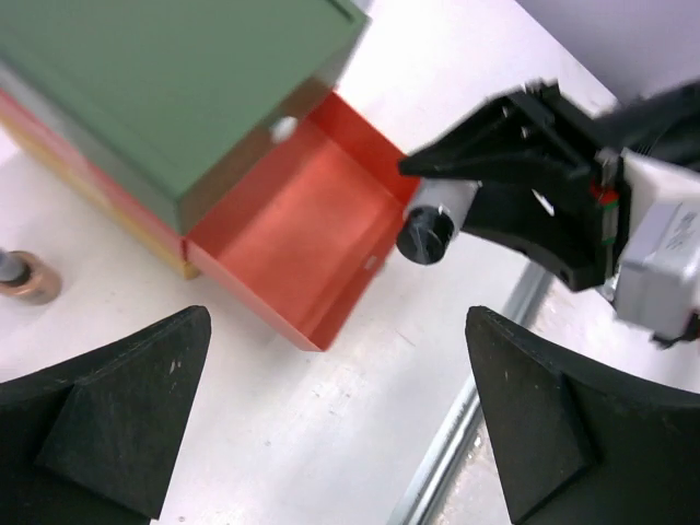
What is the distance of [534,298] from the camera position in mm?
545

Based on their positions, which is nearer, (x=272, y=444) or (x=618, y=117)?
(x=618, y=117)

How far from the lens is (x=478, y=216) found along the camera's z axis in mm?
272

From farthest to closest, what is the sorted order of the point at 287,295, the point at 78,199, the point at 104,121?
the point at 78,199
the point at 287,295
the point at 104,121

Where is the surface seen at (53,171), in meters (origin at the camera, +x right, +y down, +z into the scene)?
(-0.273, -0.088, 0.385)

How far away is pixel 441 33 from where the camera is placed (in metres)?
0.608

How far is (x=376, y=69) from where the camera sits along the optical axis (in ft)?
1.816

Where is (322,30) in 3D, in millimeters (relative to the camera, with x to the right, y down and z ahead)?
(-20, -153, 273)

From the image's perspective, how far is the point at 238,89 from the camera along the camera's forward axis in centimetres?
24.4

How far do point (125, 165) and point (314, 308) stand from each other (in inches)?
7.84

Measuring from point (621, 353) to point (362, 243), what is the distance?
40.8 cm

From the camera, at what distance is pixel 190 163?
22.4cm

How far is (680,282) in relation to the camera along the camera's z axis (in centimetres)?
15.1

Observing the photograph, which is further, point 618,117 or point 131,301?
point 131,301

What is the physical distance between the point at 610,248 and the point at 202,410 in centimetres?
35.3

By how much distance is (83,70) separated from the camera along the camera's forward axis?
21.7cm

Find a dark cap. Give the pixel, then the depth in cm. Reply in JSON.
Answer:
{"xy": [424, 237], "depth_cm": 24.3}

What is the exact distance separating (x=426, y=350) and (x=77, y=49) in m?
0.402
